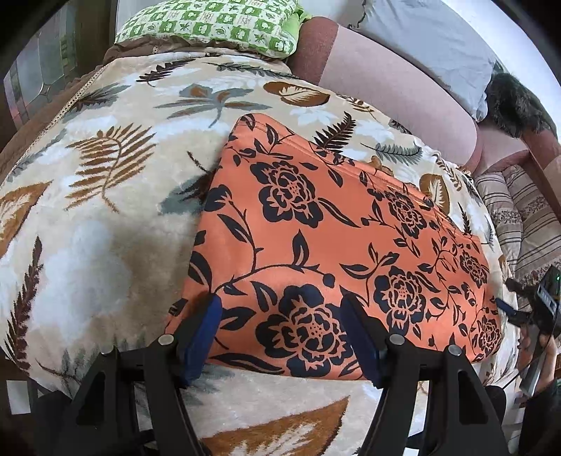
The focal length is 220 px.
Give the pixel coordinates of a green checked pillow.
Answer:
(210, 25)

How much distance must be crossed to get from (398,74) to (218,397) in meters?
0.781

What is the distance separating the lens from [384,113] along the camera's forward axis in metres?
0.501

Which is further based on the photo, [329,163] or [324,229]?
[329,163]

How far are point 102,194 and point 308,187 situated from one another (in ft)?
0.683

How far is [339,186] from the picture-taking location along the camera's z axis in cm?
23.2

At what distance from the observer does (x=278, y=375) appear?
13.1cm

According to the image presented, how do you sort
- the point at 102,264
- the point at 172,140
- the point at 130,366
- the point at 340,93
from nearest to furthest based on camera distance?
the point at 130,366
the point at 102,264
the point at 172,140
the point at 340,93

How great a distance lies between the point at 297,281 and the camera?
158mm

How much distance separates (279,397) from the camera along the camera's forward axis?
0.136 meters

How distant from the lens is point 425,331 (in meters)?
0.174

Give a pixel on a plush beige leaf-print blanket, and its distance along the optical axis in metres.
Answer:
(105,218), 0.142 metres

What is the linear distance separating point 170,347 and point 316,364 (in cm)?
10.8

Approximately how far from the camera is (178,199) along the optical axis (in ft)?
0.596

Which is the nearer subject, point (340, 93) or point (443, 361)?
point (443, 361)

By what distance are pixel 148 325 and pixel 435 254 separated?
33.0 centimetres

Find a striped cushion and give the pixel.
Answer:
(518,218)

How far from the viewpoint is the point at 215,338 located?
4.73 inches

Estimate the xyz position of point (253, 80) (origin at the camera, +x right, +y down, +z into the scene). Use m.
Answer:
(-0.053, -0.325, 0.346)

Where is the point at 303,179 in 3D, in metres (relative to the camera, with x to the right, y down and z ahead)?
(0.024, -0.063, 0.213)
